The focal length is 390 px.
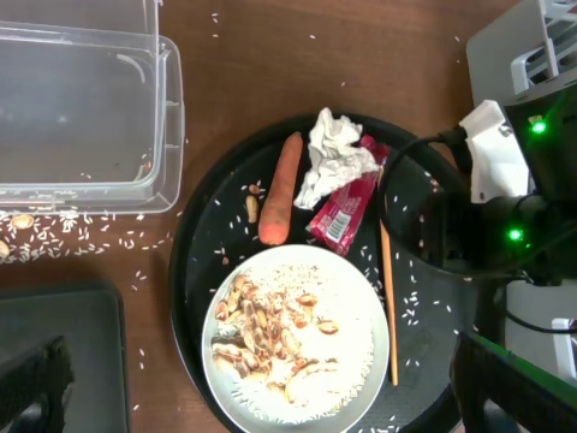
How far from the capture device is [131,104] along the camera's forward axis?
15.41 inches

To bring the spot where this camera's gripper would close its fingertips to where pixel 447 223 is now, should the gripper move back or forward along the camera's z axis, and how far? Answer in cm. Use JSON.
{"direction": "forward", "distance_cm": 20.4}

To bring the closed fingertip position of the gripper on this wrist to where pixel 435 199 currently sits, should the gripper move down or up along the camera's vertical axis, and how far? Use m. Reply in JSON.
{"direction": "up", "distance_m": 0.047}

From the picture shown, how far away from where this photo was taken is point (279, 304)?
0.383 m

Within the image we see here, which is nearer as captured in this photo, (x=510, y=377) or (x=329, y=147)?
(x=510, y=377)

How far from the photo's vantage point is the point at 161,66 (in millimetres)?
405

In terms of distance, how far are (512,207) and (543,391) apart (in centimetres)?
23.5

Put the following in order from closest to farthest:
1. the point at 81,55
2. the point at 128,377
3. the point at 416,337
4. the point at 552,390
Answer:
the point at 552,390 → the point at 128,377 → the point at 81,55 → the point at 416,337

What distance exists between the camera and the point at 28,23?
0.376 meters

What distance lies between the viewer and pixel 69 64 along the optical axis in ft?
1.250

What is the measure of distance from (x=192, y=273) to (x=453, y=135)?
263 mm

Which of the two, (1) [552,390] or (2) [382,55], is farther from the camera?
(2) [382,55]

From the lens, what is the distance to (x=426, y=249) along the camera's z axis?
32.5 centimetres

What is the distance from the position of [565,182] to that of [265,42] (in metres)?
0.342

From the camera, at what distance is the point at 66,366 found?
92mm

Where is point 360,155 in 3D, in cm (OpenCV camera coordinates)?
(7.3, -6.3, 40.7)

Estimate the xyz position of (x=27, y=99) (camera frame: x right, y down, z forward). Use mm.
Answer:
(-256, -115, 365)

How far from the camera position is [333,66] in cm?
46.8

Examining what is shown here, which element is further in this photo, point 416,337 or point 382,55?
point 382,55

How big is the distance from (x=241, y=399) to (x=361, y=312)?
0.482ft

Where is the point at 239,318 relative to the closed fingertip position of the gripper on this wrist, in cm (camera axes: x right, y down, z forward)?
(-4.0, 6.4, 27.7)

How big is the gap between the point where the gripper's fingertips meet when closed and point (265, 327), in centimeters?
28.7

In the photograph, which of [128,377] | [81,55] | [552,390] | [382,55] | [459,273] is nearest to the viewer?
[552,390]

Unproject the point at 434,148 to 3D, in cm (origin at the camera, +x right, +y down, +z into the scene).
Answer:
(16.6, -7.7, 45.4)

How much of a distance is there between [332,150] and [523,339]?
0.966 ft

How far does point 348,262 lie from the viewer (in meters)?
0.403

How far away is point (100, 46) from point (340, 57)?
271 mm
